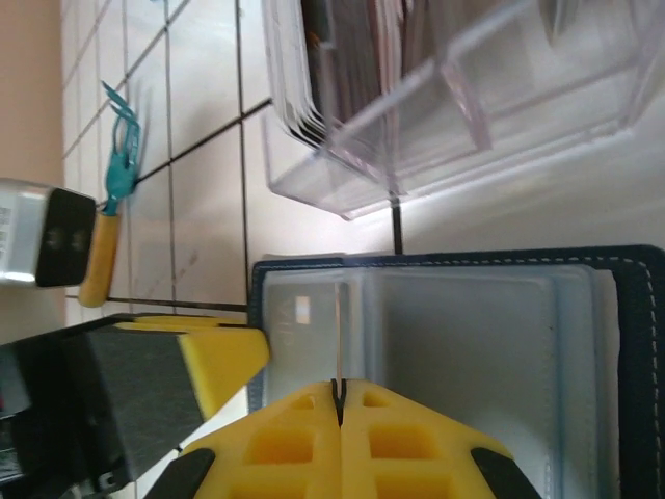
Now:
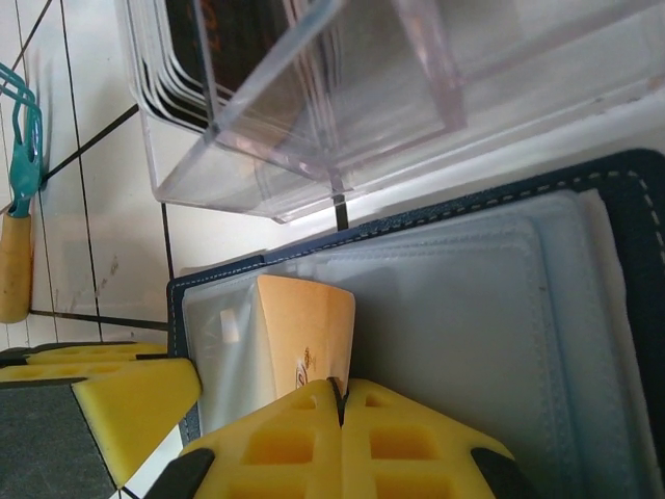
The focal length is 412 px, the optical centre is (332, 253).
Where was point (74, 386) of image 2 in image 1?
[178, 337]
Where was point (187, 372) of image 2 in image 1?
[260, 341]
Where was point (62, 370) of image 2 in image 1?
[165, 327]
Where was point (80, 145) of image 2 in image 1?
[172, 156]
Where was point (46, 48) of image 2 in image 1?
[148, 76]
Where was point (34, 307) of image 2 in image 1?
[112, 294]
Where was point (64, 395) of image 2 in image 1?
[171, 343]
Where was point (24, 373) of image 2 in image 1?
[139, 326]
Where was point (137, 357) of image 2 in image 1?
[220, 325]
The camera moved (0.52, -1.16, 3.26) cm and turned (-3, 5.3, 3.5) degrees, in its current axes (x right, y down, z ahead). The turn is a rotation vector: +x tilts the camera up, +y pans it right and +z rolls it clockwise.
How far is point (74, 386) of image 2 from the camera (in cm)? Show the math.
In image 1: (178, 337)
Lens distortion: small
Without the rotation = (178, 337) rotated by (3, -5.3, -3.5) degrees = (140, 328)
Shift in x = 140 - 74 = 66 px
Pixels from centre = 140 - 332 = -192 px
Depth = (focal length · move right - pixels from centre · move ahead) / shift = (412 · 0.52 - (-192) · 3.26) / 66 = (214.24 - (-625.92)) / 66 = 840.16 / 66 = 12.7 cm
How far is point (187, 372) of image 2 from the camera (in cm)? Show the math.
In image 1: (260, 341)
Lens distortion: small
Without the rotation = (260, 341) rotated by (3, -5.3, -3.5) degrees = (226, 326)
Shift in y = 326 - 372 = -46 px
Pixels from centre = 326 - 253 = 73 px
Depth = (focal length · move down - pixels from centre · move ahead) / shift = (412 · (-1.16) - 73 · 3.26) / (-46) = (-477.92 - 237.98) / (-46) = -715.9 / (-46) = 15.6 cm
